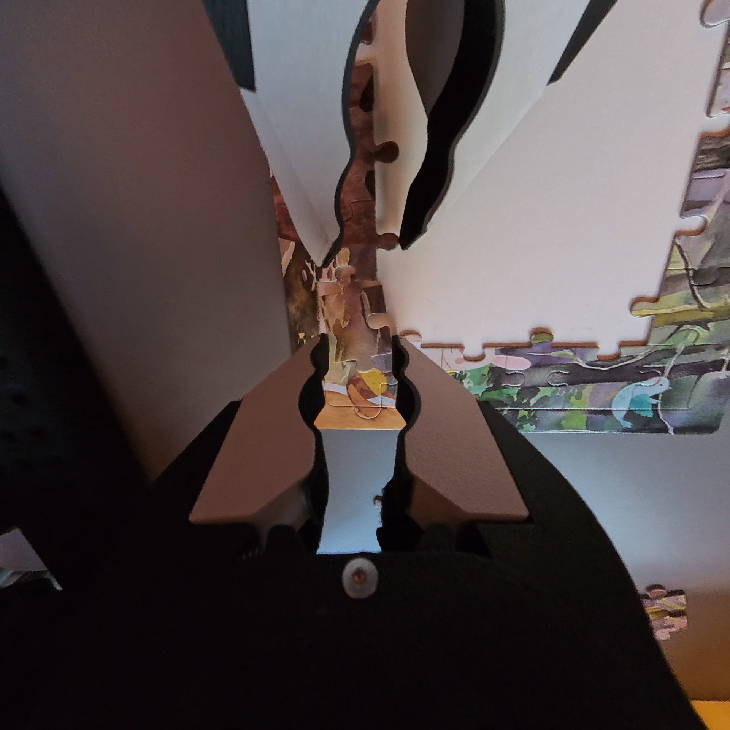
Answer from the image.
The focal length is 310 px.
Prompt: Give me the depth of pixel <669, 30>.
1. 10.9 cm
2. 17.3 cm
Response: 1

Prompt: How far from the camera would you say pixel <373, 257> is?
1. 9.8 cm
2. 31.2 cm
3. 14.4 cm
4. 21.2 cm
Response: 3

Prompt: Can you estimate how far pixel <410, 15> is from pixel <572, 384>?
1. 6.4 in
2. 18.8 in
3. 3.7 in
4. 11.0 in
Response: 1

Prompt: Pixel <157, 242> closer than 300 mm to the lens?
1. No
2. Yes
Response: 2

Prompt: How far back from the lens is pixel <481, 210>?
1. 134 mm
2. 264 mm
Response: 1

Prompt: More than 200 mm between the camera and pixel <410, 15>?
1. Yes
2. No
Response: 2

